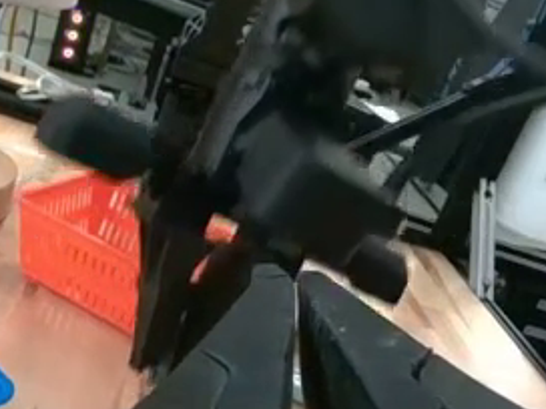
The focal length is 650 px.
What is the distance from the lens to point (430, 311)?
0.668 meters

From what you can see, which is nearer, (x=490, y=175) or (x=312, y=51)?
(x=312, y=51)

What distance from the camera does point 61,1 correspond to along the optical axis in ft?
1.432

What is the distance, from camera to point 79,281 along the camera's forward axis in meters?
0.422

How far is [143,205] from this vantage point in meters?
0.305

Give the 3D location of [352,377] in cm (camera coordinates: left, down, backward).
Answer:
(-0.9, 2.0, -7.4)

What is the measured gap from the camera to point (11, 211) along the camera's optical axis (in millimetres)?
515

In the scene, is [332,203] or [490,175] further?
[490,175]

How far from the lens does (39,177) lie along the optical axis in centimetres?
59.9

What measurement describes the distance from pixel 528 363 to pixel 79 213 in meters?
0.442

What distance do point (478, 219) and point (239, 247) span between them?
1.977 ft

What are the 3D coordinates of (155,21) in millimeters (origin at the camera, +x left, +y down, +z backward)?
(218, -339, -1180)

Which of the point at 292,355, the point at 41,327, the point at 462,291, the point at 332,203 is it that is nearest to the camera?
the point at 292,355

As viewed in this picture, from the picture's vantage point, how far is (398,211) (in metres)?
0.246

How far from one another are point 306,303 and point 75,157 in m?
0.176

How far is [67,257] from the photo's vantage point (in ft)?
1.375

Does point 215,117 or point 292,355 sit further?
point 215,117

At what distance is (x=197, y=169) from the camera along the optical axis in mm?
281

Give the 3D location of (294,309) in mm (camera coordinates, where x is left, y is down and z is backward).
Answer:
(-3, 15, -92)

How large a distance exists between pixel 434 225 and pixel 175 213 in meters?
0.642

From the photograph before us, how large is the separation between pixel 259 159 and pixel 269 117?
0.079 feet

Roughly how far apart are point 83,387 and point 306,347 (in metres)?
0.302

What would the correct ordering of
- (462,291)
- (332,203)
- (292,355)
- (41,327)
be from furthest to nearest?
(462,291)
(41,327)
(332,203)
(292,355)
